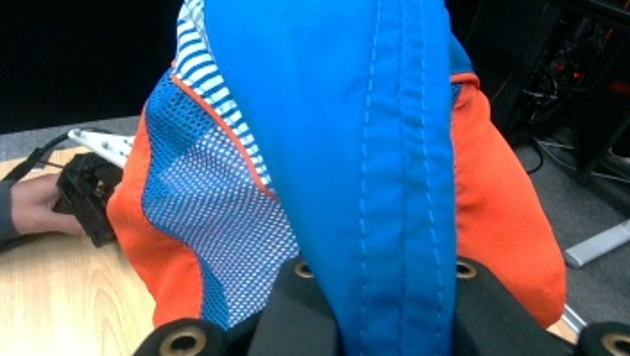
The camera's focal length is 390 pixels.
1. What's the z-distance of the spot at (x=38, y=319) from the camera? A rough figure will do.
approximately 0.40 meters
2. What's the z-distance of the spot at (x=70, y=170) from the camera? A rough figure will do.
approximately 0.42 meters
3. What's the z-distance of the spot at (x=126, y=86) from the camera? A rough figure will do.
approximately 1.45 meters
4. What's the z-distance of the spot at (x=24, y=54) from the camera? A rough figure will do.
approximately 1.24 meters
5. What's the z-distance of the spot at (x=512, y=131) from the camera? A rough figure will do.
approximately 1.87 meters
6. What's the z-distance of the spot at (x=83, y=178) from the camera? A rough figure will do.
approximately 0.43 meters
